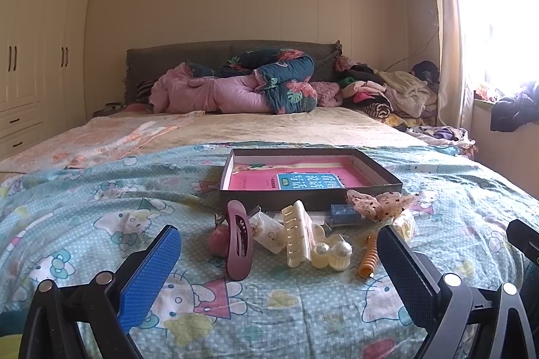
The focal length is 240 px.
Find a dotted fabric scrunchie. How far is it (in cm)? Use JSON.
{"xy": [379, 205], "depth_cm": 29.4}
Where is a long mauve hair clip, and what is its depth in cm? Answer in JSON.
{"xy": [239, 246], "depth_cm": 25.5}
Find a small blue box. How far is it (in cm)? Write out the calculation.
Position in the image: (342, 215)
Edges: (328, 216), (360, 215)
Span in the image = √((360 - 328)² + (216 - 215)²) = 32 px
Real span ≈ 4.3 cm
Distance from the camera = focal length · real span / span in the image = 240 · 4.3 / 32 = 32.2 cm
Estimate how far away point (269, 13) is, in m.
2.178
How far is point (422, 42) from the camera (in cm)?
199.8
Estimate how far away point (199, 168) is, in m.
0.508
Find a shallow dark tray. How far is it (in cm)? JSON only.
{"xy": [309, 191], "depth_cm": 35.2}
